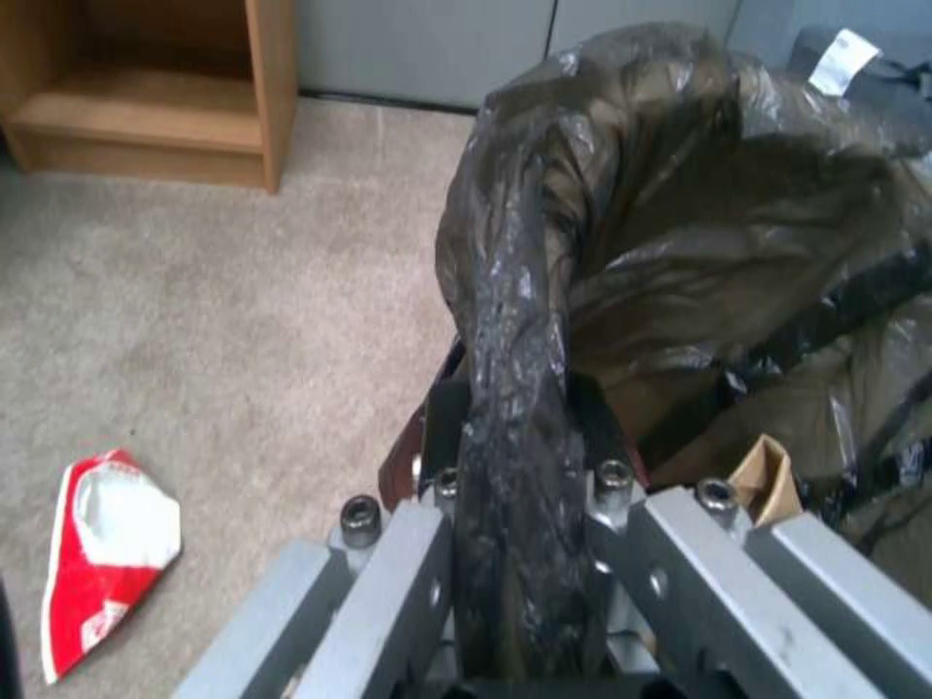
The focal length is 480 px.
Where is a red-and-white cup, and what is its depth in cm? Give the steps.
Position in the image: (106, 559)
Edge pixels: (50, 562), (159, 576)
Size in pixels = √((159 - 50)² + (576 - 562)²) = 110 px
Actual size ≈ 11.0 cm
Depth = focal length × actual size / size in pixels = 480 × 11.0 / 110 = 48.0 cm
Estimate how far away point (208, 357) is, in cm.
66.7
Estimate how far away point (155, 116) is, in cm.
86.2
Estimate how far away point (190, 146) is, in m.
0.852
